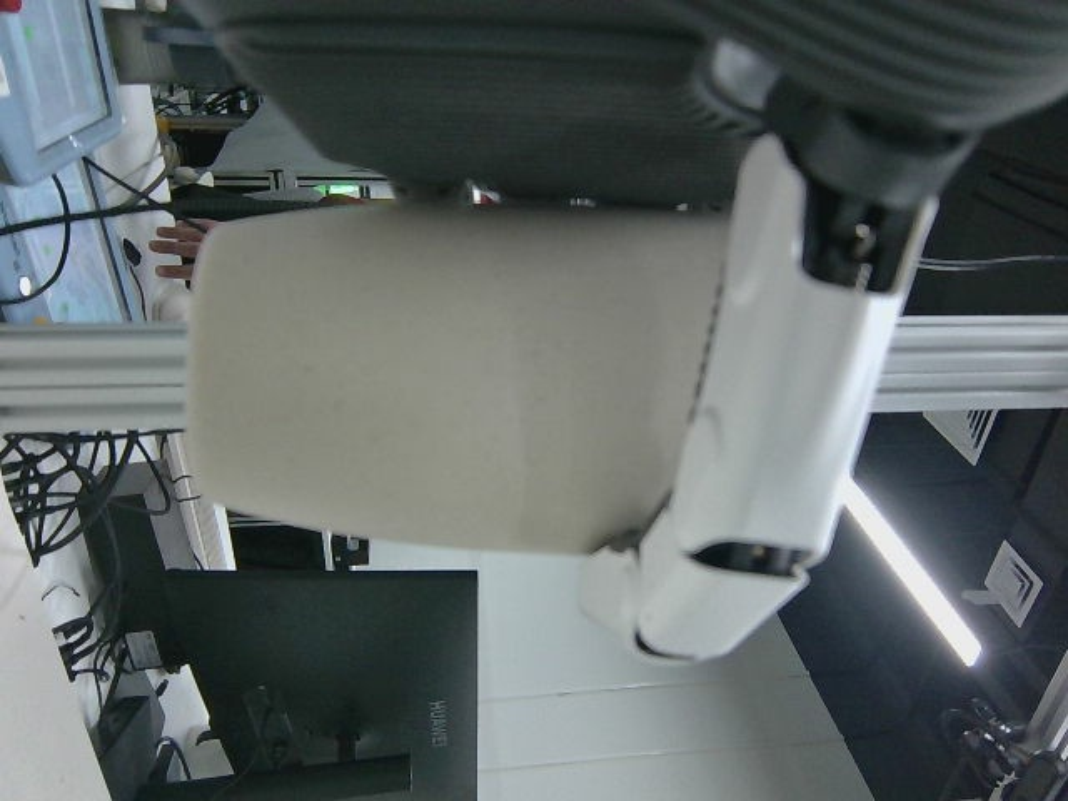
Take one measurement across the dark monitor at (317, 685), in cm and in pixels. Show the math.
True span ~ 31.1 cm
Edges: (199, 685), (476, 685)
Apparent span = 476 - 199 = 277 px
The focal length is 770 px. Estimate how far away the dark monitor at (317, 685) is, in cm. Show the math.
Depth = focal length * true span / apparent span = 770 * 31.1 / 277 = 86.5 cm
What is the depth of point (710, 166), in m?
0.093
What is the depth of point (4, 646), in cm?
52.0
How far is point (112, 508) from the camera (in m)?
0.771
